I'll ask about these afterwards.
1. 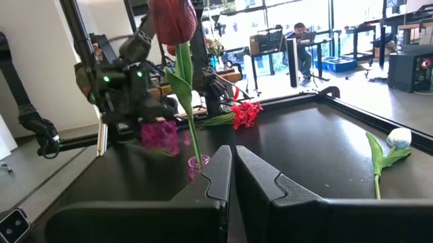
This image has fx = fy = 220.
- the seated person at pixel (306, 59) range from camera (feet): 11.9
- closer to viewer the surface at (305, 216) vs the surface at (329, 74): surface at (305, 216)
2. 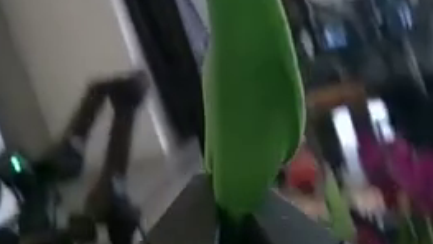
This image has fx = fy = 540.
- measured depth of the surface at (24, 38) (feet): 15.9
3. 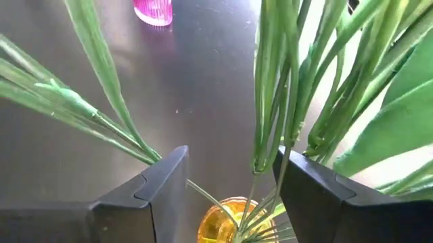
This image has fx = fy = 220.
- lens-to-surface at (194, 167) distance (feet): 1.0
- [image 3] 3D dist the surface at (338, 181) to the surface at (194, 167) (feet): 0.8
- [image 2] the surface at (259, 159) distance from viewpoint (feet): 0.3
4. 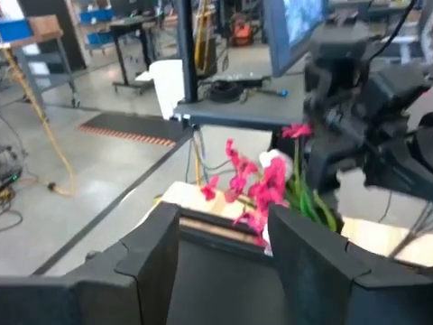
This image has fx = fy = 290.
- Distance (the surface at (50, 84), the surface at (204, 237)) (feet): 15.1
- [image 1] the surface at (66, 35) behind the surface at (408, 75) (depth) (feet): 3.2
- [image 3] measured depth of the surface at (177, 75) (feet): 1.1
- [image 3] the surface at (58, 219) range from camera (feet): 0.1
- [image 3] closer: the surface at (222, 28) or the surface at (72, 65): surface at (72, 65)
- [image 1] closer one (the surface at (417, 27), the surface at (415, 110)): surface at (415, 110)
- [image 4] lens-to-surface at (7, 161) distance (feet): 10.0
